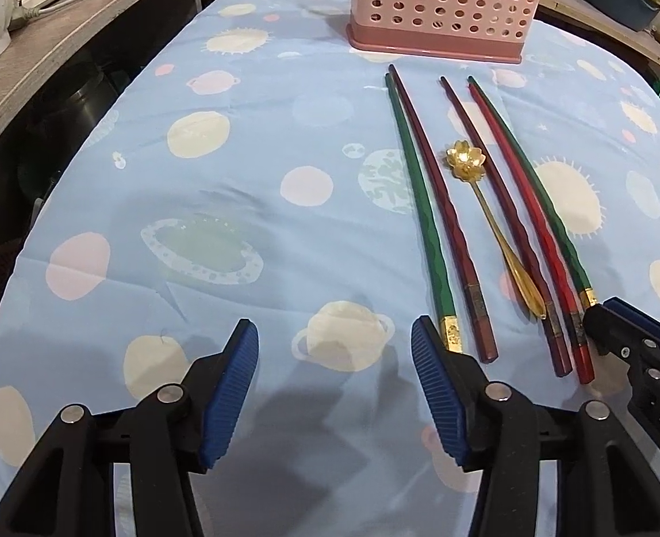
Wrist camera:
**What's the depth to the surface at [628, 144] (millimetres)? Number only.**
235

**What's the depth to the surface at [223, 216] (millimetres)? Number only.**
188

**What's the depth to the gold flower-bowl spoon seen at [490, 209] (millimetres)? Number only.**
195

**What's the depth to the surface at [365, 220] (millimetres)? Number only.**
189

